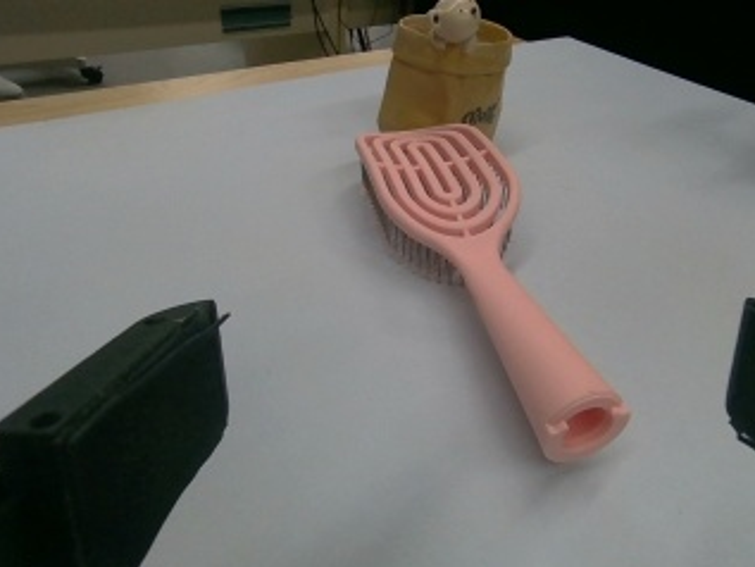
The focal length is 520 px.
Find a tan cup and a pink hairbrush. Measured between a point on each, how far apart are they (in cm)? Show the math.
Tan cup: pixel (444, 82), depth: about 31.1 cm
Pink hairbrush: pixel (441, 182), depth: about 26.6 cm
Offset in the image plane: about 7.0 cm
Depth offset = 31.1 - 26.6 = 4.5 cm
Total distance = sqrt(offset in the image plane^2 + depth offset^2) = sqrt(7.0^2 + 4.5^2) = 8.3 cm
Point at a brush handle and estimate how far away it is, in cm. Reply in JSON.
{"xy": [577, 410], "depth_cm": 16.1}
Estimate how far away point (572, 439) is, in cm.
17.1
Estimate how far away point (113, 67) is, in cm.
184.4
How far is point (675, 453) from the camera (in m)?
0.190
